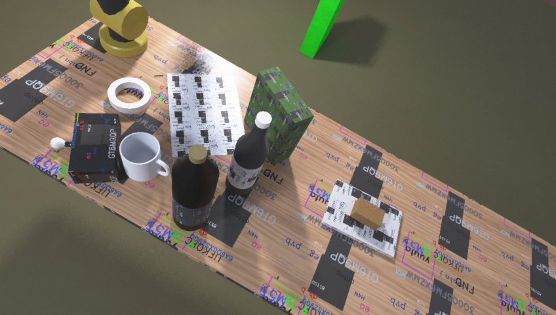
<question>Now find how far the surface at (220, 12) is from the bottle at (193, 188). In metres, please. Leave out the unit.</question>
<answer>2.040</answer>
<question>The surface at (242, 77) further away than the mug at (140, 153)?</question>
<answer>yes</answer>
<question>How far back from the lens is the bottle at (193, 188), in metres? Leave out the unit.</question>
<answer>0.586</answer>
<question>Can you tell me whether the box at (95, 148) or the surface at (114, 37) is closer to the camera?</question>
<answer>box at (95, 148)</answer>
<question>What's the distance to the surface at (383, 175) from the camera position, in metres? Leave out the unit.</question>
<answer>1.030</answer>
<question>So how far is the box at (95, 148) from the mug at (140, 153), in metres? Leave out the unit.</question>
<answer>0.111</answer>
